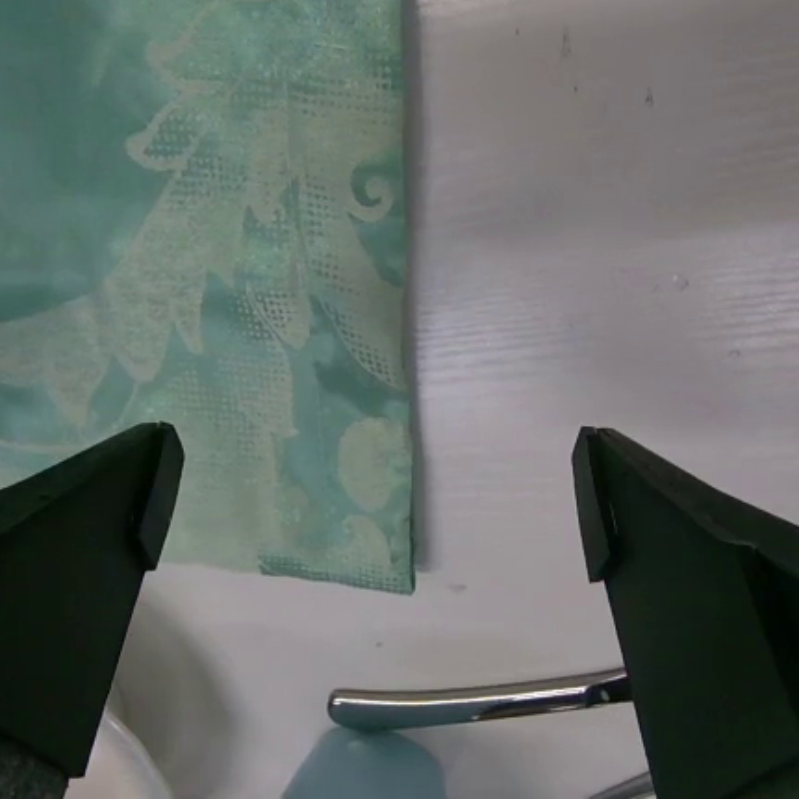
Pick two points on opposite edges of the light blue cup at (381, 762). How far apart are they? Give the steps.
Real size ≈ 5.5 cm
Opposite edges: (303, 762), (438, 762)
Size in the image = 438 - 303 = 135 px
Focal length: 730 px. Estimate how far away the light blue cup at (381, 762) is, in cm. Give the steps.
Distance from the camera = focal length × real size / size in the image = 730 × 5.5 / 135 = 29.7 cm
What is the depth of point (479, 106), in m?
0.17
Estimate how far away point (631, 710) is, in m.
0.26
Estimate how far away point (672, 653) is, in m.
0.10
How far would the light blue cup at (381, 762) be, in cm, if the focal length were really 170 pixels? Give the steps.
Distance from the camera = focal length × real size / size in the image = 170 × 5.5 / 135 = 6.9 cm
